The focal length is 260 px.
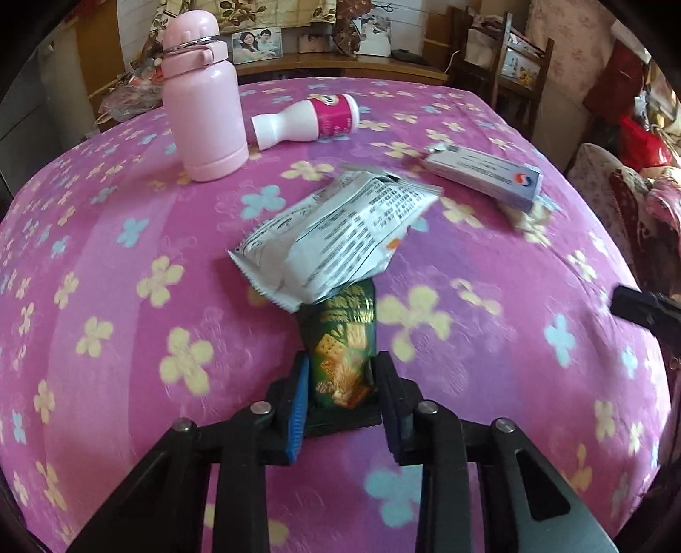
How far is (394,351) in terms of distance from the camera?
13.4cm

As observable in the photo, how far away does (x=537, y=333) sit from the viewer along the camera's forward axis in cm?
14.2

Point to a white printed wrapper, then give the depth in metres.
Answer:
(336, 238), 0.131 metres

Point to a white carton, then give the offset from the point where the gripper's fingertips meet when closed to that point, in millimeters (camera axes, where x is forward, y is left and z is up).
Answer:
(485,175), offset (58, -130, 139)

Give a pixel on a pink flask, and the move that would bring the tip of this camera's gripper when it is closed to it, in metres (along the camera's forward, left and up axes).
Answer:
(204, 102), offset (0.013, 0.105, 0.183)

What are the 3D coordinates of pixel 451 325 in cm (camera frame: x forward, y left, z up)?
(14.3, -6.6, -2.0)

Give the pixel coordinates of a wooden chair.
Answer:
(511,72)

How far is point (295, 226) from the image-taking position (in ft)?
0.471

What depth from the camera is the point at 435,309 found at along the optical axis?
14.9 centimetres

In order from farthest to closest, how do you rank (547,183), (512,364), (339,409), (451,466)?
(547,183) > (512,364) > (339,409) > (451,466)

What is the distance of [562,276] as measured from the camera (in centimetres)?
17.1

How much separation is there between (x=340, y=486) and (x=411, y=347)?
8.1 cm

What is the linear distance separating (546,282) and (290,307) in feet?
0.652

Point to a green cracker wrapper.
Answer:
[343,340]

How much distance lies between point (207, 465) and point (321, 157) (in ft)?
0.830

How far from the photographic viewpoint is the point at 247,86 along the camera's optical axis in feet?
1.352

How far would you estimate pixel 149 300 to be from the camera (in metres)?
0.142

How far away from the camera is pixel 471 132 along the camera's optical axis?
31.4cm

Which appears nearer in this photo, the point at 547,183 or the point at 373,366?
the point at 373,366

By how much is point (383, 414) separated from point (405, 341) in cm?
5.5

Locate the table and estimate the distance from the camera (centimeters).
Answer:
[128,340], 12.6 centimeters

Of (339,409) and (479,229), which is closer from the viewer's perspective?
(339,409)

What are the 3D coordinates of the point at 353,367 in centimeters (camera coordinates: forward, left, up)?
(11.2, -0.6, -3.3)
